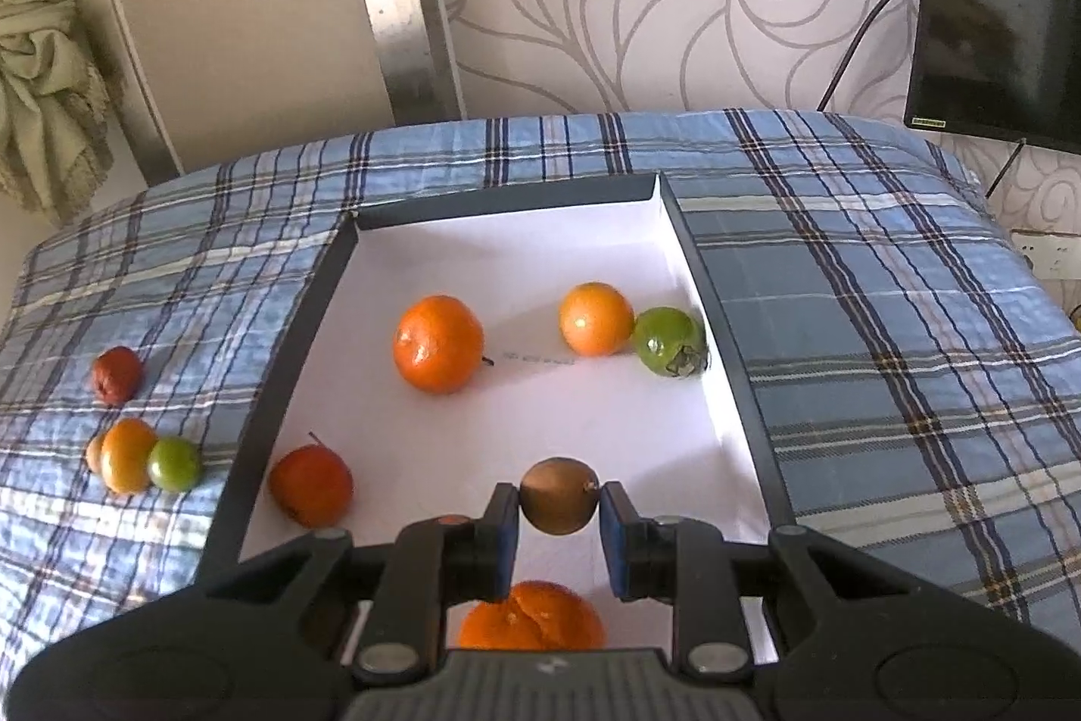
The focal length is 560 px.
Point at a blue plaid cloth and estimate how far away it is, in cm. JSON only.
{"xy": [947, 428], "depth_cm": 19.4}
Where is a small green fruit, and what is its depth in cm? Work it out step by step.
Pixel: (669, 342)
Edges: (670, 307), (670, 376)
Apparent span = 376 - 307 = 69 px
Actual span ≈ 2.8 cm
Distance from the camera = focal length × actual span / apparent span = 560 × 2.8 / 69 = 22.7 cm
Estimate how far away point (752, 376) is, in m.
0.230
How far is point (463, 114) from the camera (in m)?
0.545
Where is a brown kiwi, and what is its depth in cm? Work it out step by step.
Pixel: (560, 489)
Edges: (559, 457), (559, 535)
Apparent span = 535 - 457 = 78 px
Actual span ≈ 1.9 cm
Distance from the camera = focal length × actual span / apparent span = 560 × 1.9 / 78 = 13.6 cm
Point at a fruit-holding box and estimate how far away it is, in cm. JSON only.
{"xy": [686, 444], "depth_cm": 20.5}
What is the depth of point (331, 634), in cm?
6.9
